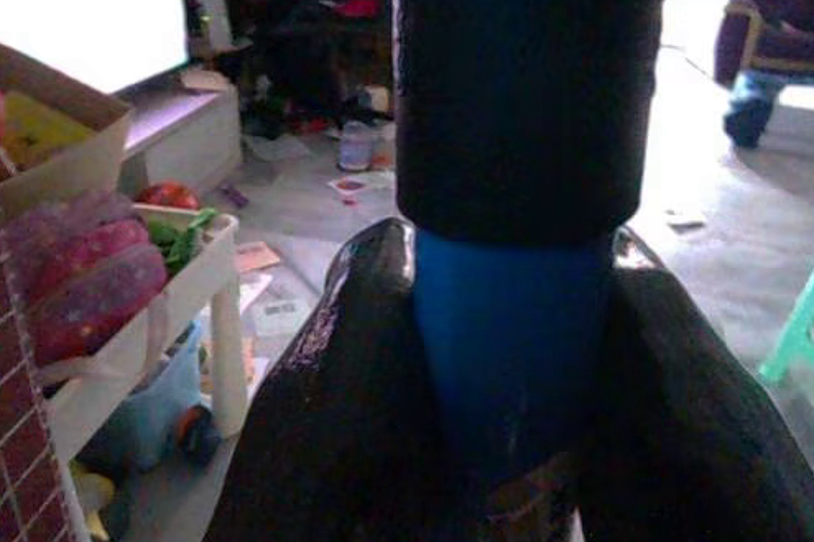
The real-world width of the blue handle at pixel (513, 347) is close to 0.6 inches.
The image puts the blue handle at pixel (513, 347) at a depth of 2.5 inches.
